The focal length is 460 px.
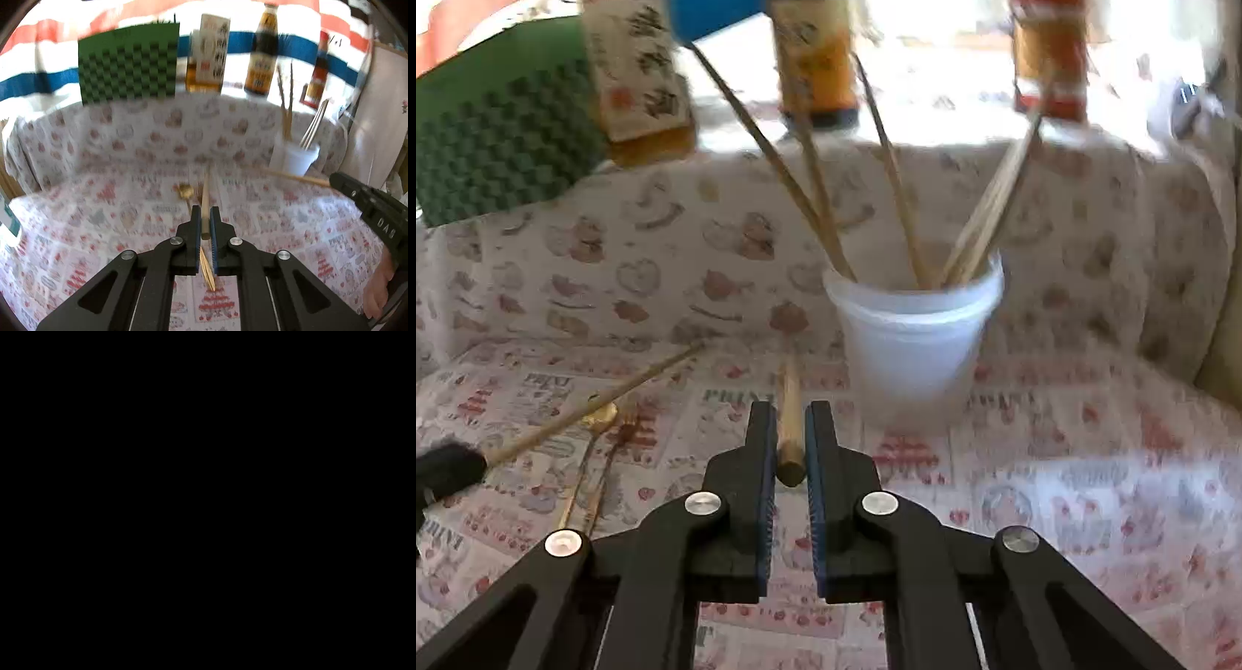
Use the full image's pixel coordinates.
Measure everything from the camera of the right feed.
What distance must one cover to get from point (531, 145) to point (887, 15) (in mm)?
249

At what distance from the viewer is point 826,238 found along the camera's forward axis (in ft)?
0.744

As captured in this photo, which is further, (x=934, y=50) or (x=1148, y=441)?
(x=934, y=50)

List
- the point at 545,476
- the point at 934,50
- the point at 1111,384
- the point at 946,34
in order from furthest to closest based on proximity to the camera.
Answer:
the point at 934,50, the point at 1111,384, the point at 545,476, the point at 946,34

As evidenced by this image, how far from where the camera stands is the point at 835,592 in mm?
71

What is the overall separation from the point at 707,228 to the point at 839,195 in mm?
95

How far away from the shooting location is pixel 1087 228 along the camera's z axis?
29.1cm

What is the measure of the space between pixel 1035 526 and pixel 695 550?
7.83 inches

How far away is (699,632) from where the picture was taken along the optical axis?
0.173 meters

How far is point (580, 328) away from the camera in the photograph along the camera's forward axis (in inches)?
14.32

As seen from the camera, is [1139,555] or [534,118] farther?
[534,118]

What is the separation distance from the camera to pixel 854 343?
0.800 feet

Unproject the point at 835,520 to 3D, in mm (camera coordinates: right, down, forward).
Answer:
(2, 34, 77)

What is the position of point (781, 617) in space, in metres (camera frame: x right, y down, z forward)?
(-0.019, 0.133, 0.181)

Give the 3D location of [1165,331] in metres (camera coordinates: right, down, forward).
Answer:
(0.315, 0.005, 0.340)

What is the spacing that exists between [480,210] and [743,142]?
22.1cm

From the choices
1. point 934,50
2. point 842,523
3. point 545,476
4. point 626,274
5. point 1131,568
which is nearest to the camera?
point 842,523

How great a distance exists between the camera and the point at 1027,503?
0.720 feet

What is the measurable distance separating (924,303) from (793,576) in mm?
145

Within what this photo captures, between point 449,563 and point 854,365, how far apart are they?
28.9cm

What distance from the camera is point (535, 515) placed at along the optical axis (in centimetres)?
22.3

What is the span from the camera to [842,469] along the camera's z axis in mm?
93

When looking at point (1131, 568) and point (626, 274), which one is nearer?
point (1131, 568)
